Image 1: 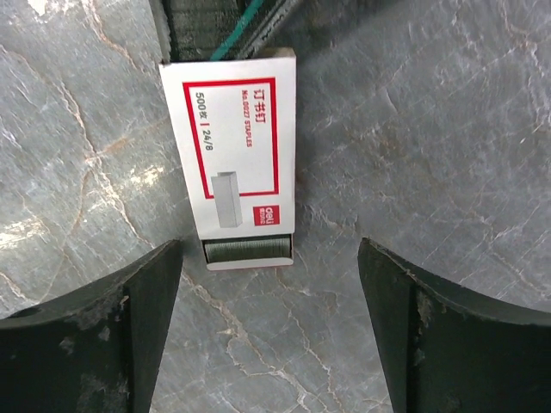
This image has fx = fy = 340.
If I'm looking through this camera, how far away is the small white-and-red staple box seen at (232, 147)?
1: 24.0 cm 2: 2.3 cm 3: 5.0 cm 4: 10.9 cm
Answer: 4
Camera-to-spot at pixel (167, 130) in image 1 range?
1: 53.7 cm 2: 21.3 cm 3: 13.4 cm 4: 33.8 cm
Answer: 3
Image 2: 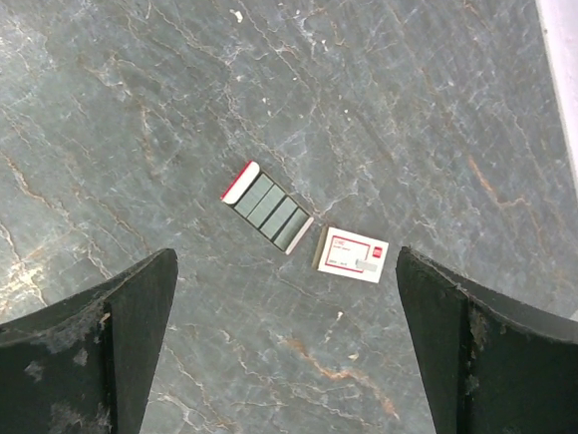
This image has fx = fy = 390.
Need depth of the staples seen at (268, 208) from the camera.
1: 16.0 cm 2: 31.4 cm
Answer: 2
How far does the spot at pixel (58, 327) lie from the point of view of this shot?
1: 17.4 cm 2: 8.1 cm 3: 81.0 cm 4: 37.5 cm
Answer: 2
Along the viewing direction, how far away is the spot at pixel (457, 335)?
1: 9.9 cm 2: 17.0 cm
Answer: 1
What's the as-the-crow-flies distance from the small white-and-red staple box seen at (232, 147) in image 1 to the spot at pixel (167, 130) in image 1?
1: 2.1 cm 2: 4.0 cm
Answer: 2
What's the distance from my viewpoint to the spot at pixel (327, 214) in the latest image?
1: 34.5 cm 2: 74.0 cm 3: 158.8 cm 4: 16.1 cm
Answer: 1
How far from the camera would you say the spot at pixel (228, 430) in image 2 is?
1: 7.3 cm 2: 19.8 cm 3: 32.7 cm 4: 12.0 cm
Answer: 3
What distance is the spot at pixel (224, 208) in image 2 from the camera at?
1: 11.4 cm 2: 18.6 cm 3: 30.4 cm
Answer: 3
